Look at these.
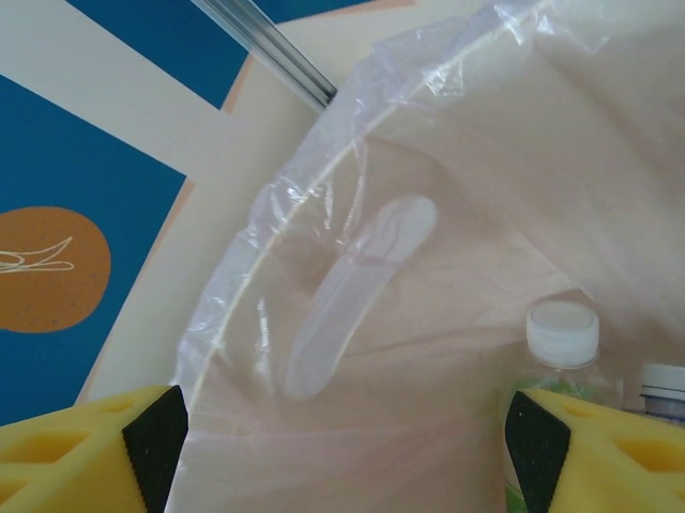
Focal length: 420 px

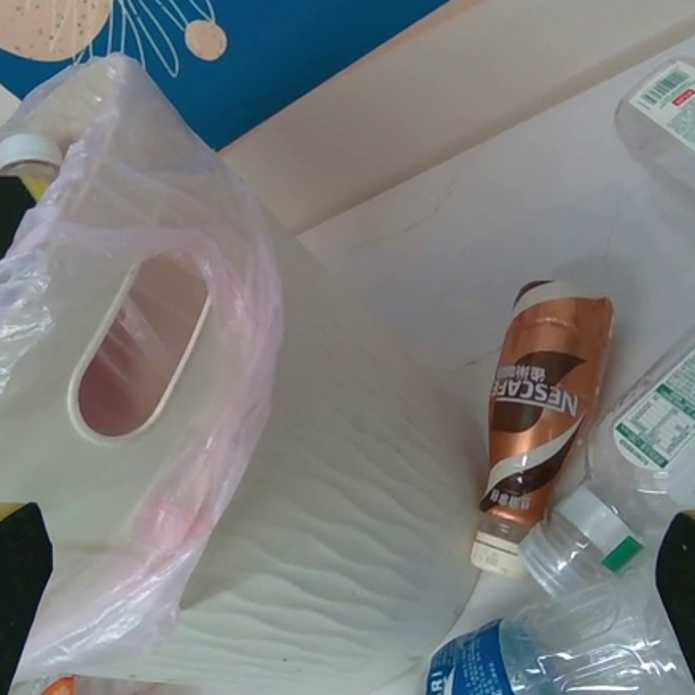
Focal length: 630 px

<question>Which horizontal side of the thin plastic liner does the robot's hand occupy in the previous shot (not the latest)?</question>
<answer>left</answer>
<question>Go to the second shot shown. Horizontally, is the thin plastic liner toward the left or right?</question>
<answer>left</answer>
